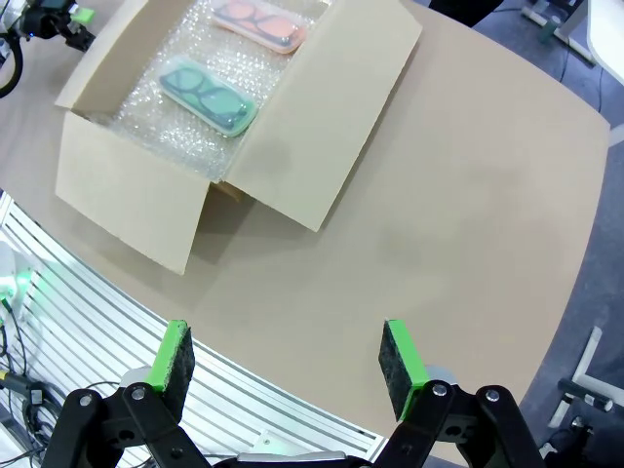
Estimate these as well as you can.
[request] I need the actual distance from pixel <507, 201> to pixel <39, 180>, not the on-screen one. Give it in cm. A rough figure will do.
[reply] about 73 cm
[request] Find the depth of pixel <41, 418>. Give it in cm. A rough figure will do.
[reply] about 56 cm
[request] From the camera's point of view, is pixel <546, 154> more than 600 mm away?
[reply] no
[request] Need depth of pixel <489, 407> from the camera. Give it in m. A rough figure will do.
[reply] about 0.09 m
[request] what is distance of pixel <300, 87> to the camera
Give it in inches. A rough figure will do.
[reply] about 14 in
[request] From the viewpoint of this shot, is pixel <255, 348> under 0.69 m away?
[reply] yes
